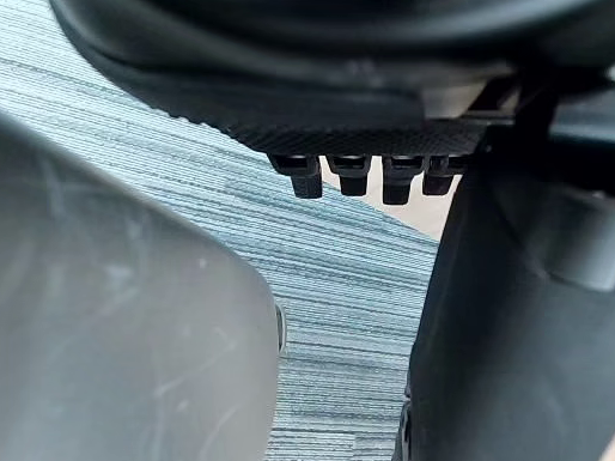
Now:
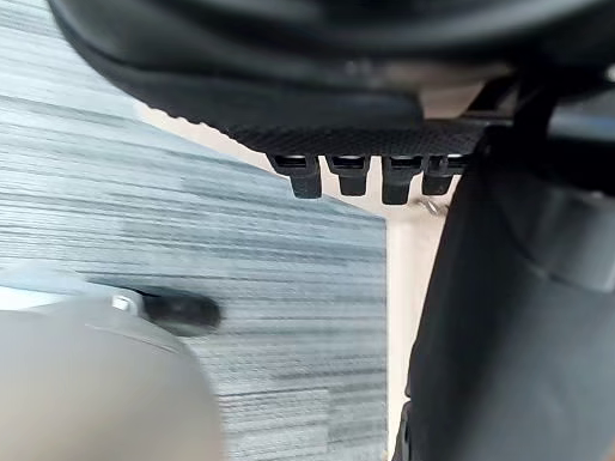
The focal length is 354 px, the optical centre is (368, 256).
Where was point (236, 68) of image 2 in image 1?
on the gripper
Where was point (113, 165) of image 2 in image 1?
[156, 156]
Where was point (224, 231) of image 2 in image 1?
[262, 239]
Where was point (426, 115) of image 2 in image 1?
on the gripper
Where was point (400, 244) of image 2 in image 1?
hidden
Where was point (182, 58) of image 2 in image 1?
on the gripper
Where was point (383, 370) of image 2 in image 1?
hidden
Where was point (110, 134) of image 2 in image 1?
[159, 124]
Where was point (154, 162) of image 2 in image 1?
[200, 157]
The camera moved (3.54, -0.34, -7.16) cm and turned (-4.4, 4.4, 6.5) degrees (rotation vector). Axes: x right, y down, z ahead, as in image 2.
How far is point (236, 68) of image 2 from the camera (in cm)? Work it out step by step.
Match in image 1: it moves with the camera, so can't triangulate
Depth by eye ≈ 4.8 cm
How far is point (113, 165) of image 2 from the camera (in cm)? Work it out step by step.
Match in image 1: (156, 156)
Lens distortion: small
Corrected for the turn = (156, 156) rotated by (4.4, -4.4, -6.5) degrees = (99, 148)
Shift in y = 148 − 165 = -17 px
Pixels from centre = 148 − 256 = -108 px
Depth = (focal length × move down − pixels from centre × move ahead) ÷ shift = (354 × (-0.34) − (-108) × (-7.16)) ÷ (-17) = (-120.36 − 773.28) ÷ (-17) = -893.64 ÷ (-17) = 52.6 cm
